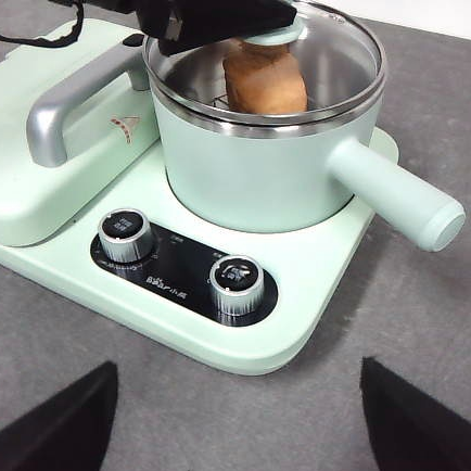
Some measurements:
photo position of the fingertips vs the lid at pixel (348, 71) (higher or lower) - lower
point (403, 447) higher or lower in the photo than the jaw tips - lower
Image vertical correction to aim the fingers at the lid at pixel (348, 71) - up
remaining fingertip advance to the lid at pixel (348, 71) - 0.267 meters
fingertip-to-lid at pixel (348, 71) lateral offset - right 0.078 meters
